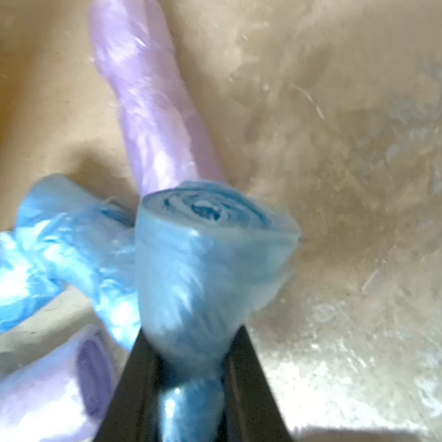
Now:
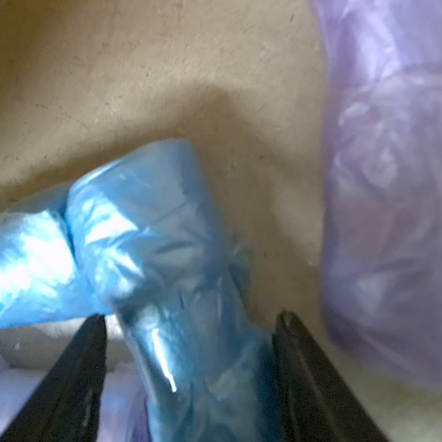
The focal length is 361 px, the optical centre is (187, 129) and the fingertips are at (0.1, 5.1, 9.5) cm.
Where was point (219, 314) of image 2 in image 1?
[101, 229]
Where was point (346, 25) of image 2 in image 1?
[110, 79]
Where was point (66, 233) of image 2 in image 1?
[19, 248]
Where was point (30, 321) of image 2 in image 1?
[14, 318]
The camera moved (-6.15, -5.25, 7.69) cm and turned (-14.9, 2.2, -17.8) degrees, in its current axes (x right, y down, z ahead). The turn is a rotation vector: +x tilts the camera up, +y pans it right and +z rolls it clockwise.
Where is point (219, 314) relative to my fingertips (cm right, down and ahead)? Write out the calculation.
In image 1: (101, 229)
Lens distortion: small
With the camera's turn undone = (101, 229) rotated by (14.9, -2.2, 17.8) degrees = (77, 102)
Disparity in y = 102 - 314 = -212 px
Pixels from centre = 102 - 129 = -27 px
Depth = (focal length × move down - pixels from centre × move ahead) / disparity = (361 × (-5.25) - (-27) × 7.69) / (-212) = (-1895.25 - (-207.63)) / (-212) = -1687.62 / (-212) = 8.0 cm
Right of the camera ≈ 0.7 cm
Down from the camera ≈ 3.8 cm
From the fingertips = (right, down, depth) - fingertips = (0.7, 3.8, 8.0) - (0.1, 5.1, 9.5) = (0.6, -1.3, -1.5) cm
Between the fingers? no
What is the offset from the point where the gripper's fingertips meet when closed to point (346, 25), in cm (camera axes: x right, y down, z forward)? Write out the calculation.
In image 1: (110, 79)
Lens distortion: small
With the camera's turn undone = (110, 79) rotated by (14.9, -2.2, 17.8) degrees = (125, -48)
Disparity in x = 125 - 346 = -221 px
Pixels from centre = 125 - 187 = -62 px
Depth = (focal length × move right - pixels from centre × move ahead) / disparity = (361 × (-6.15) - (-62) × 7.69) / (-221) = (-2220.15 - (-476.78)) / (-221) = -1743.37 / (-221) = 7.9 cm
Right of the camera ≈ 3.5 cm
Down from the camera ≈ -2.1 cm
From the fingertips = (right, down, depth) - fingertips = (3.5, -2.1, 7.9) - (0.1, 5.1, 9.5) = (3.4, -7.2, -1.6) cm
Between the fingers? no
